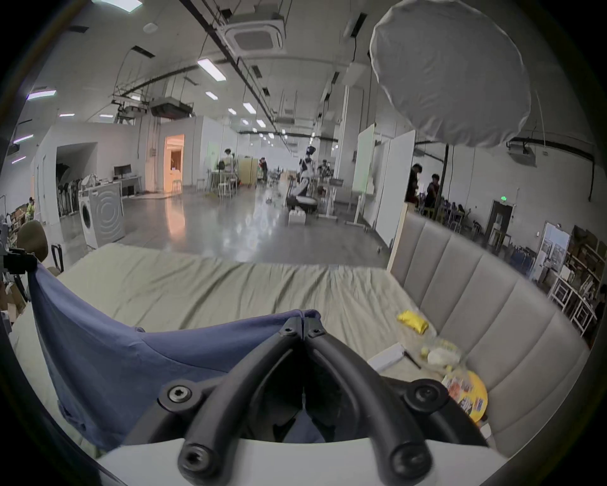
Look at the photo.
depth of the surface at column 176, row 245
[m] Roughly 2.071 metres
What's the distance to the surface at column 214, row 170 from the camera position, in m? Roughly 6.207 metres
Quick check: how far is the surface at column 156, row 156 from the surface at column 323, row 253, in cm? Roughly 767.7 centimetres
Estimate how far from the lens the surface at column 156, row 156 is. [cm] Roughly 507.1 centimetres
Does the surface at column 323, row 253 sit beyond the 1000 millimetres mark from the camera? Yes
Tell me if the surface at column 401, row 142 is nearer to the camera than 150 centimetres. No
